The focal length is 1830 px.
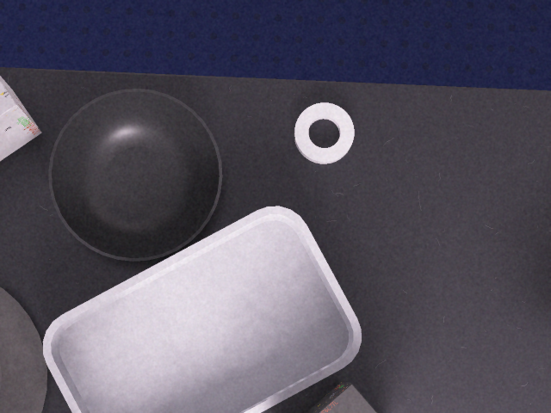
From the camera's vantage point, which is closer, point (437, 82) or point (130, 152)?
point (130, 152)

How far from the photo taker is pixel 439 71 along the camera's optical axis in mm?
2705

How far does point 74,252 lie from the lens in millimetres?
1837

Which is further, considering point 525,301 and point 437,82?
point 437,82

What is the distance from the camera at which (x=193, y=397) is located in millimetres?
1824

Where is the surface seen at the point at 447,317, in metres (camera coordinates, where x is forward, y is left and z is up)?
(1.838, -0.172, -0.111)

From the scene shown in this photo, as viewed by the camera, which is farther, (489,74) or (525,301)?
(489,74)

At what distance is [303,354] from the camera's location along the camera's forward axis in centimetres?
183.0

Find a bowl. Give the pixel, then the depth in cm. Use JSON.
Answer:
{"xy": [135, 175], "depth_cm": 184.1}

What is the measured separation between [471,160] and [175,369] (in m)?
0.364

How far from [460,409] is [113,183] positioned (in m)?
0.414

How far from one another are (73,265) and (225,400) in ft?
0.668

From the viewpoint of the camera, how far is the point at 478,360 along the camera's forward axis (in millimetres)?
1835

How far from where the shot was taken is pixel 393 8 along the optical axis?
271.1 centimetres

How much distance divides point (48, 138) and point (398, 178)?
0.354m

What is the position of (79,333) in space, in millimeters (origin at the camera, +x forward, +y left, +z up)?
(1828, 195, -127)

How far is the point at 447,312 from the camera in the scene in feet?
6.031

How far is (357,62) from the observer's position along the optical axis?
8.871ft
